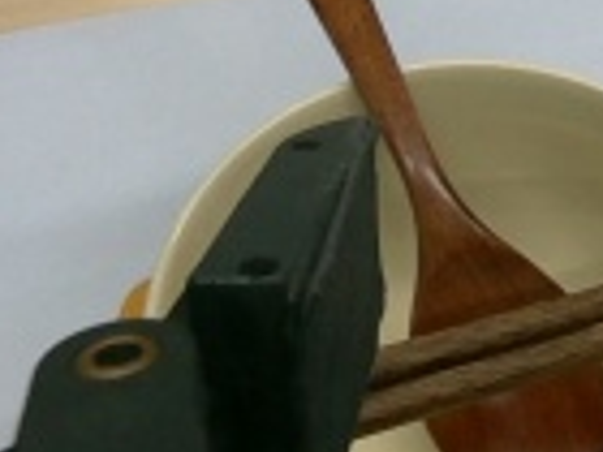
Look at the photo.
Relative to the camera, the spot at x=144, y=342 sits at a depth of 7.5 centimeters.
Comparing the spot at x=484, y=385 with the spot at x=226, y=299, the nearer to the camera is the spot at x=226, y=299.
The estimated depth of the spot at x=178, y=152 from the camera is 30.0 centimeters.
The z-distance from the camera to the spot at x=40, y=337 is 27.1 centimeters.
Along the camera's viewing axis, the spot at x=338, y=92 is 21.2 centimeters out.
The real-world distance between the spot at x=226, y=299 and the spot at x=484, y=385 is approximately 8.9 centimeters.
The range from the camera to the spot at x=510, y=234 is 23.2 centimeters.
distance from the spot at x=338, y=92 to the spot at x=178, y=152 is roughly 9.9 centimeters
